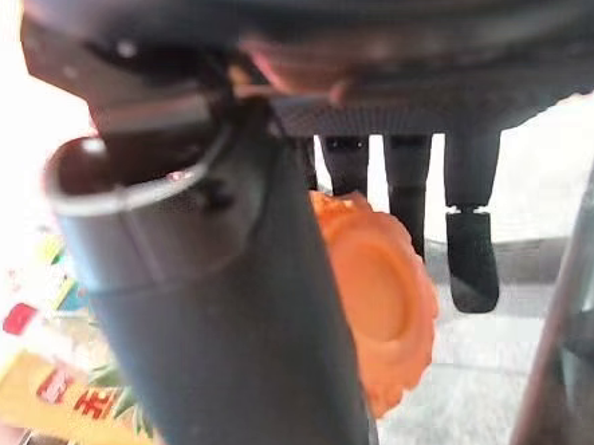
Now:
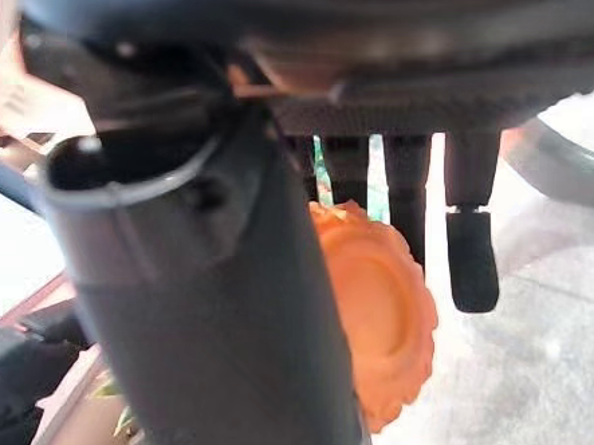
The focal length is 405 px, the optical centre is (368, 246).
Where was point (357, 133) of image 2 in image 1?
on the gripper
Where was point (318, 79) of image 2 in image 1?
on the gripper
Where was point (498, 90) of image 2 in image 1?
on the gripper
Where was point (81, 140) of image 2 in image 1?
on the gripper
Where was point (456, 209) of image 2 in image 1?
on the gripper
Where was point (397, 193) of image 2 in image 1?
on the gripper
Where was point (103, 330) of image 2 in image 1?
on the gripper
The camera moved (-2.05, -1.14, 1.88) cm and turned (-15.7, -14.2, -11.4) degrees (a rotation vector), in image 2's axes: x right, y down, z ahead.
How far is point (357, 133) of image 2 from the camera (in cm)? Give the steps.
Match in image 1: it moves with the camera, so can't triangulate
Estimated depth ≈ 7.4 cm
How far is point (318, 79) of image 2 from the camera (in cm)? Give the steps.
Match in image 1: it moves with the camera, so can't triangulate
Estimated depth ≈ 5.3 cm
